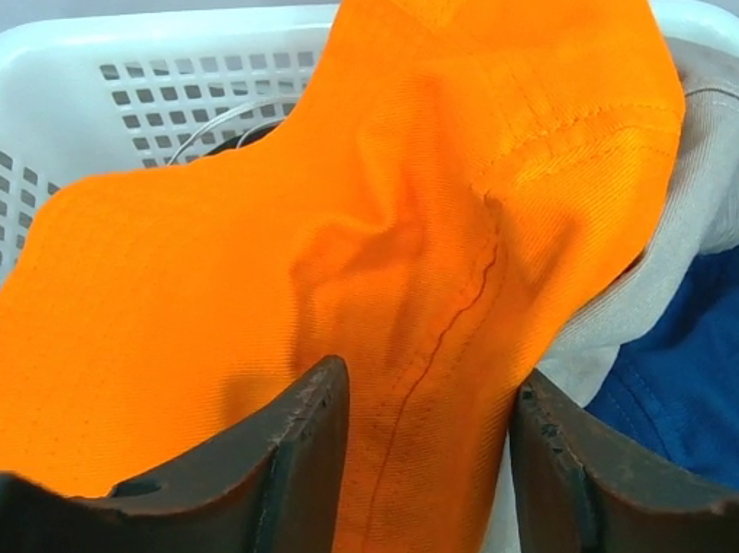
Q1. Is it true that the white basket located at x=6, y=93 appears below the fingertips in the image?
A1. no

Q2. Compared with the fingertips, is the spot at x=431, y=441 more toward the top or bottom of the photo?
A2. bottom

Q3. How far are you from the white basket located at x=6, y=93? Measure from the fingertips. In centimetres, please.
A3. 21.8 cm

